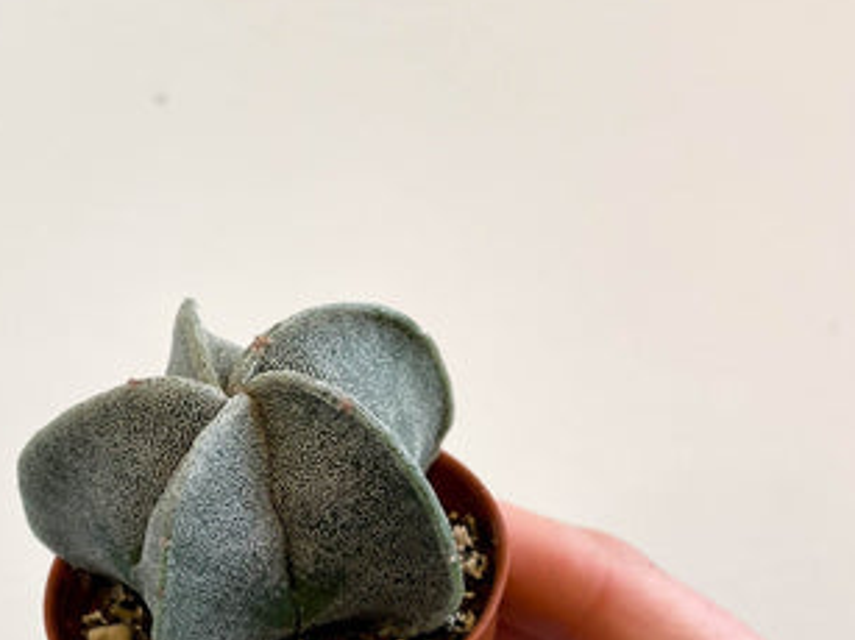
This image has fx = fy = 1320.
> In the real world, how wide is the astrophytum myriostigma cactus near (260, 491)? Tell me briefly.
The breadth of the astrophytum myriostigma cactus near (260, 491) is about 0.046 m.
